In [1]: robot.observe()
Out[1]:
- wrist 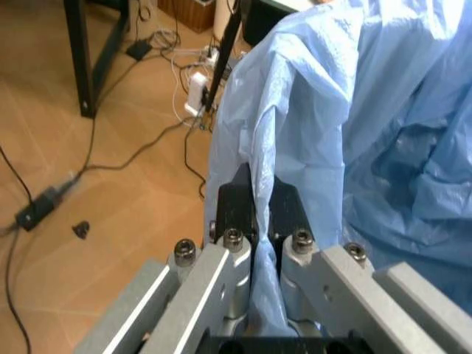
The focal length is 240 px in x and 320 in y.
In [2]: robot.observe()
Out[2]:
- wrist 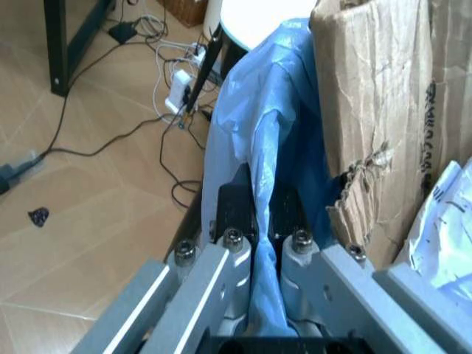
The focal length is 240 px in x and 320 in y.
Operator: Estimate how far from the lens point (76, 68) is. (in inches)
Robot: 44.3 in
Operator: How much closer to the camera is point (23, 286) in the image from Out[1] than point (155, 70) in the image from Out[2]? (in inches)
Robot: 27.1 in
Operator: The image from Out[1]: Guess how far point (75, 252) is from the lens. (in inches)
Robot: 31.1 in
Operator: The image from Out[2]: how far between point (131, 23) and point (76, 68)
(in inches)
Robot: 19.8 in
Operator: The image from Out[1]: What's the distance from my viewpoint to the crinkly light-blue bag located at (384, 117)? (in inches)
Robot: 5.9 in
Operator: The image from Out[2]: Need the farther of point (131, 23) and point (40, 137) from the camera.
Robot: point (131, 23)
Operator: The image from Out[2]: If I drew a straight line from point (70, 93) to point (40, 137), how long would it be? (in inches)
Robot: 8.8 in
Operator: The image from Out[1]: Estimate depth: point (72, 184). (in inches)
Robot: 35.5 in
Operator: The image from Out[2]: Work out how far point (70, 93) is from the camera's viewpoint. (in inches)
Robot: 41.3 in
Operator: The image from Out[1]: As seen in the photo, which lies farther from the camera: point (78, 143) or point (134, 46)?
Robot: point (134, 46)
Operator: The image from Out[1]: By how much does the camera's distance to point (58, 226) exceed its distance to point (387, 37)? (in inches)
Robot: 27.0 in
